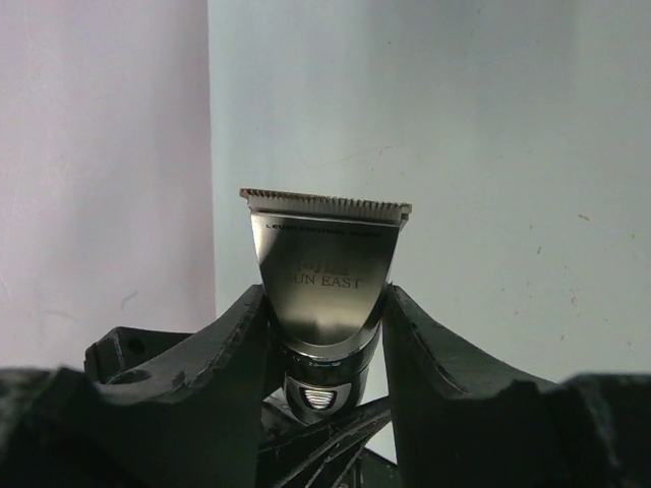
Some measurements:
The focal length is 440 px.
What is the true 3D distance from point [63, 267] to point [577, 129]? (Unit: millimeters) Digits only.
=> 660
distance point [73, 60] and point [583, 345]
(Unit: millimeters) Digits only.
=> 721
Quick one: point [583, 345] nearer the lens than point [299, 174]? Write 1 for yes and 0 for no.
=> 1
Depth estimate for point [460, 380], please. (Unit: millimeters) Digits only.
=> 71
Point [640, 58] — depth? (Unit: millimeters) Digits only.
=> 257
